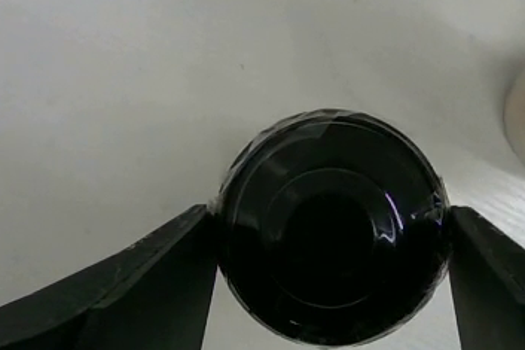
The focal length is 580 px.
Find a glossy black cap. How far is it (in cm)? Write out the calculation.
Position in the image: (333, 206)
Opposite edges: (329, 110), (336, 345)
Apparent span = sqrt((336 - 329)^2 + (345 - 110)^2) = 235 px
True span ≈ 5.6 cm
Distance from the camera = focal length * true span / apparent span = 580 * 5.6 / 235 = 13.8 cm
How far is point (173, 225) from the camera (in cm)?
12.7
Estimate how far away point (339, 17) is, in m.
0.272
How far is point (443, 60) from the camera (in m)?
0.273
